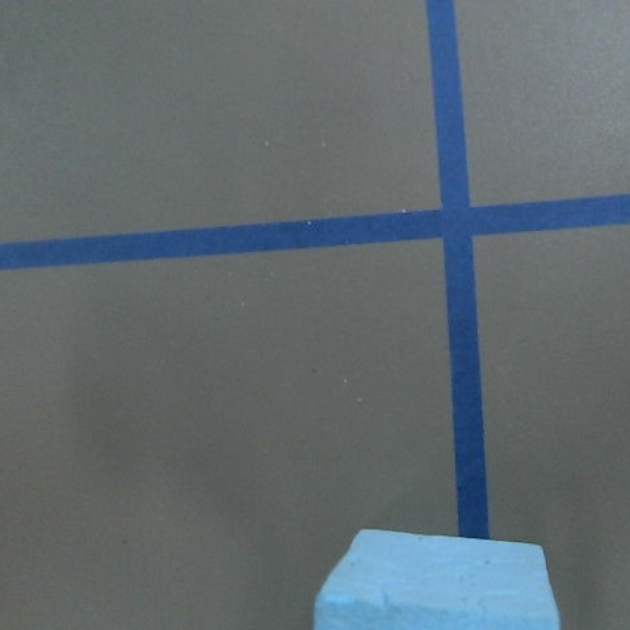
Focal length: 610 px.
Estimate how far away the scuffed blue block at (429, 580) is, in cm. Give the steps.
Real size: about 5.6 cm
Opposite edges: (327, 580), (547, 580)
Size in pixels = 547 - 327 = 220 px
Depth = focal length * real size / size in pixels = 610 * 5.6 / 220 = 15.5 cm
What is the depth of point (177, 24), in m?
0.23
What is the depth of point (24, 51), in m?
0.24
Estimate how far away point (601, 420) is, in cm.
19.8
